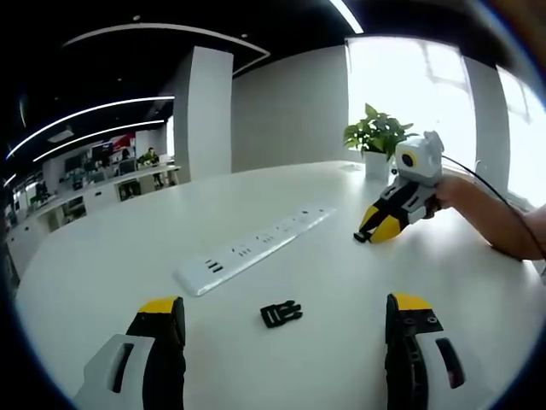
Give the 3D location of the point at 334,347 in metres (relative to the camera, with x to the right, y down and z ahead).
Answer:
(0.039, 0.095, 0.102)

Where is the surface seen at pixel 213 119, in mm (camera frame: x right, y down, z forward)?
(-933, -1331, 2110)

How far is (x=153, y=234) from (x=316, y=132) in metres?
2.44

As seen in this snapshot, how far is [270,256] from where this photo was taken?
0.21 m

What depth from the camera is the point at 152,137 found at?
4.59 m

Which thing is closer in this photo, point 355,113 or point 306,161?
point 355,113

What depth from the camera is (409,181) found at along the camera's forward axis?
0.24 metres

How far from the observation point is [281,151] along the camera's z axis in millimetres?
2702

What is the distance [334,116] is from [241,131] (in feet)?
5.92

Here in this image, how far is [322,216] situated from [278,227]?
9.5 centimetres

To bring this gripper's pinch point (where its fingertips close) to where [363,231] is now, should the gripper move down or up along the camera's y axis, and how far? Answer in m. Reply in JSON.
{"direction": "up", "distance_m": 0.026}

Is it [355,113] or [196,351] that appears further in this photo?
[355,113]

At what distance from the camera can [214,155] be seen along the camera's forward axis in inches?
91.02

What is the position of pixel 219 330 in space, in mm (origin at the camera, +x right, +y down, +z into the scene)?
(-49, 90, 116)

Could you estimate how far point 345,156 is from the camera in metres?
2.16

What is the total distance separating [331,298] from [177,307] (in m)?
0.13

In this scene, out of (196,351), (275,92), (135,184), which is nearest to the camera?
(196,351)

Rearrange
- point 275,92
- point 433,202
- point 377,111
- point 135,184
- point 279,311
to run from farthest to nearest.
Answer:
point 135,184, point 275,92, point 377,111, point 433,202, point 279,311

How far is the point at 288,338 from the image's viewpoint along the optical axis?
112 mm

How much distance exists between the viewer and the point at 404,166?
9.17 inches

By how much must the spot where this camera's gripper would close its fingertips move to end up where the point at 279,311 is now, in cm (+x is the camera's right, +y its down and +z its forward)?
(0.1, 2.8, 1.1)

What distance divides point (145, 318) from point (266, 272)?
0.14 m

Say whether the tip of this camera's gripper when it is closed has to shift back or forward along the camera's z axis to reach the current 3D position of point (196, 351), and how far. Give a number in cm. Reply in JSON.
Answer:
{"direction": "back", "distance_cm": 3.1}

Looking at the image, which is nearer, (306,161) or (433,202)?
(433,202)

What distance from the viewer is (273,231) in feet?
0.91

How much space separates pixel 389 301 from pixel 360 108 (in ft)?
8.14

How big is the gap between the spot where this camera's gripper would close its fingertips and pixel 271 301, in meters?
0.04
